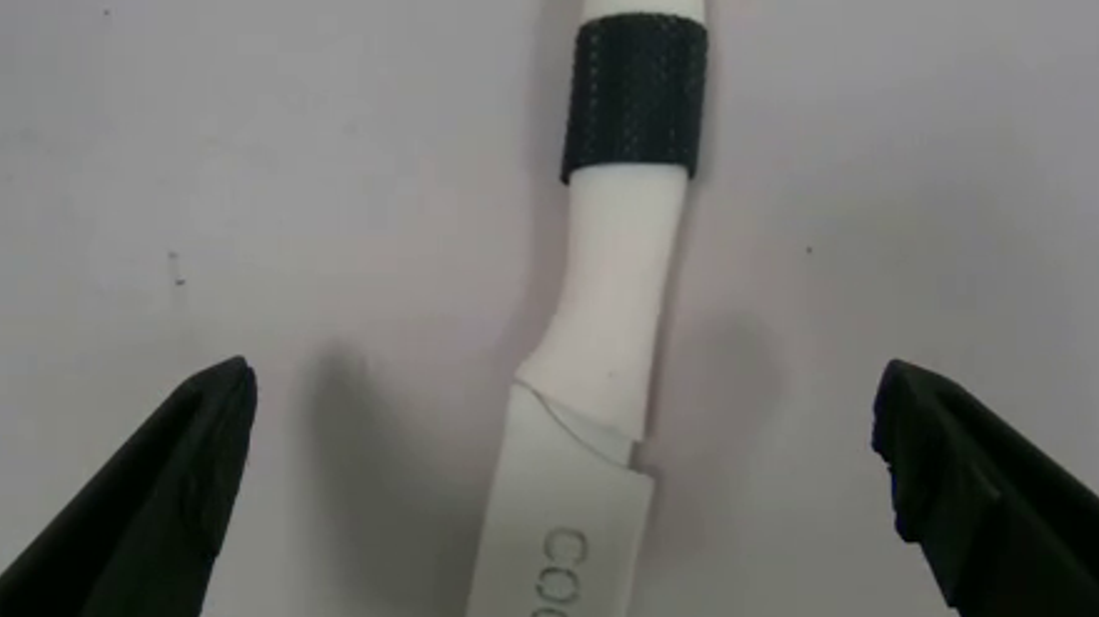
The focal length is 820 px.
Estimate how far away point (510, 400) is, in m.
0.137
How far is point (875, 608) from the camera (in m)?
0.141
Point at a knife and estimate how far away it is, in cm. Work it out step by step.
Pixel: (570, 493)
Edges: (514, 385), (644, 409)
Size in pixels = √((644 − 514)² + (409 − 385)²) = 132 px
Physical size ≈ 2.2 cm
Distance from the camera = focal length × physical size / size in pixels = 820 × 2.2 / 132 = 13.7 cm
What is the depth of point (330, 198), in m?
0.140
